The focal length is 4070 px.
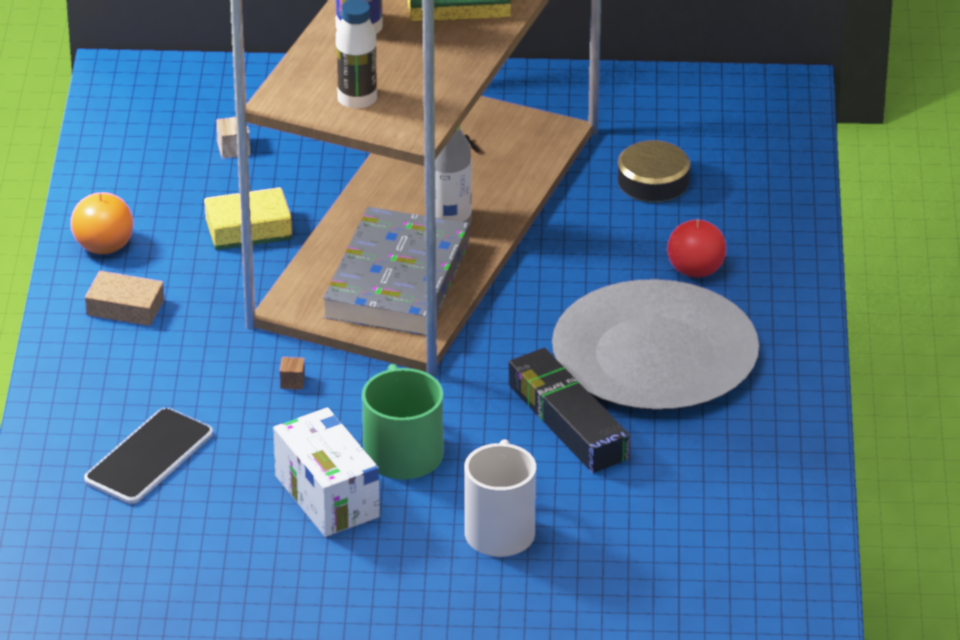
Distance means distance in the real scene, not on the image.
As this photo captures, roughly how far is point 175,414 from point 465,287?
387 millimetres

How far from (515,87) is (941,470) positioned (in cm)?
102.5

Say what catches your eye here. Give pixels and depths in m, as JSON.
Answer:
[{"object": "mug", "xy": [500, 499], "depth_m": 4.251}]

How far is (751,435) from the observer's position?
445.6 centimetres

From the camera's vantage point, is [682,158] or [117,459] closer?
[117,459]

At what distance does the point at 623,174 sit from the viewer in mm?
4786

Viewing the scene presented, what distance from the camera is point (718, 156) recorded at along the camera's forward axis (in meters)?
4.863

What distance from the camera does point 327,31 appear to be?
4541 mm

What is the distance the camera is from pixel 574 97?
495.9 centimetres

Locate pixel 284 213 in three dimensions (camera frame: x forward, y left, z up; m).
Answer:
(4.716, 0.227, 0.124)

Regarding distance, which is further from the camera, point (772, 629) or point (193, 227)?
point (193, 227)

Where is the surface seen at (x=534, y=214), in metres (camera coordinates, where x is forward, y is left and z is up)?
(4.759, -0.064, 0.123)

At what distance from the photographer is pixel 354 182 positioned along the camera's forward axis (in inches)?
188.92

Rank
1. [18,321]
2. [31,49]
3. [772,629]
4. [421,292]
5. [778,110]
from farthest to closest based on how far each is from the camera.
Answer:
[31,49]
[18,321]
[778,110]
[421,292]
[772,629]

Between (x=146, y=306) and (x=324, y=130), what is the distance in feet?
1.132

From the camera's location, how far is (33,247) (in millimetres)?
6046

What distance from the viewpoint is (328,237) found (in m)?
4.714

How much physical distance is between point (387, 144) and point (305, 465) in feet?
1.178
